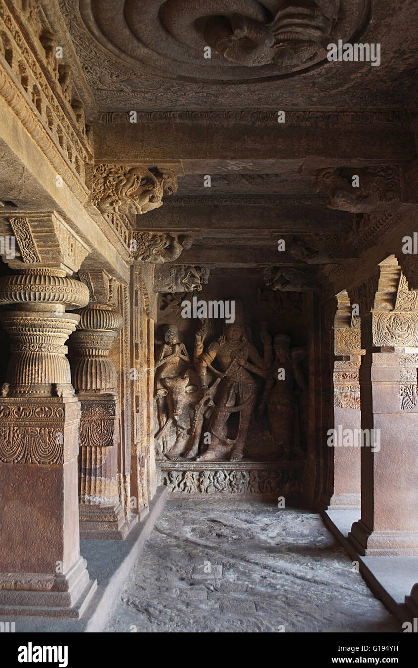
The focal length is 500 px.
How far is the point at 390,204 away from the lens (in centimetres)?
418

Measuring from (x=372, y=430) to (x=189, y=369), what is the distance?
4.48 meters

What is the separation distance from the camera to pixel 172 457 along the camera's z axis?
9299mm

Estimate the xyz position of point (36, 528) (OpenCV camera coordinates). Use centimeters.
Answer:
(-135, 152, 388)

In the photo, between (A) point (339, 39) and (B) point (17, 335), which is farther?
(B) point (17, 335)

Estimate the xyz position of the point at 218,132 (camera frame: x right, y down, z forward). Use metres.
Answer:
(0.08, -1.65, 4.06)

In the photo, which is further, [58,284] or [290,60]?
[58,284]

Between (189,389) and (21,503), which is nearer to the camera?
(21,503)

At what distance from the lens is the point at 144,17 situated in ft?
9.49

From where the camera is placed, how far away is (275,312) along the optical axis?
32.6 ft

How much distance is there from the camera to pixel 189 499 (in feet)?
29.2

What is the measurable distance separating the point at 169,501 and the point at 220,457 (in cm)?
128

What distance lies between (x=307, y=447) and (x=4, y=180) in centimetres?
743

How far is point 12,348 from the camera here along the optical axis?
13.7 ft

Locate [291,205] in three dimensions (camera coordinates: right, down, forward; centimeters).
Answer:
(104, -162, 624)

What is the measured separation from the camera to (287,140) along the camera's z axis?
159 inches

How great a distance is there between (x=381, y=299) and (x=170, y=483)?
17.6 feet

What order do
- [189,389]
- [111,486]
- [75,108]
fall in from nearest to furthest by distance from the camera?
[75,108] < [111,486] < [189,389]

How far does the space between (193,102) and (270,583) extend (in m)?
4.82

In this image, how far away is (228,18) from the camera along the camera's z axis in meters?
2.89

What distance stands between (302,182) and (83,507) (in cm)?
446

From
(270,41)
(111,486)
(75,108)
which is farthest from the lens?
(111,486)

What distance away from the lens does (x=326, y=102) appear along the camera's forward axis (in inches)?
150
